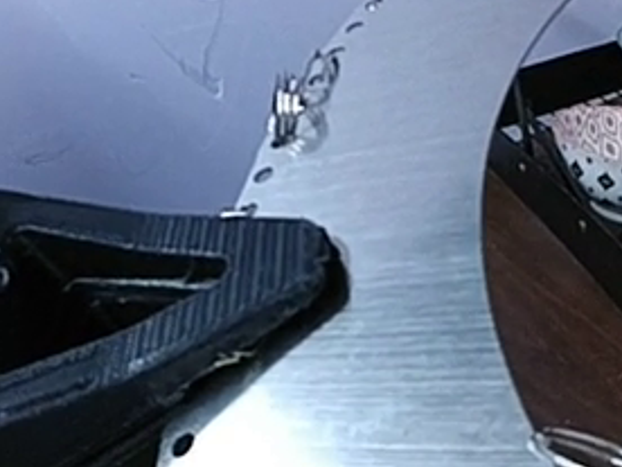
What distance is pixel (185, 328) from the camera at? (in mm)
112
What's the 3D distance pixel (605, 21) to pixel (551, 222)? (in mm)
370
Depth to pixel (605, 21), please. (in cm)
76.5
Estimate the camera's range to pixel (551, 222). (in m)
0.510
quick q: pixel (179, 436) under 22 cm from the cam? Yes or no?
yes
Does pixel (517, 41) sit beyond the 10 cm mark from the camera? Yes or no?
yes
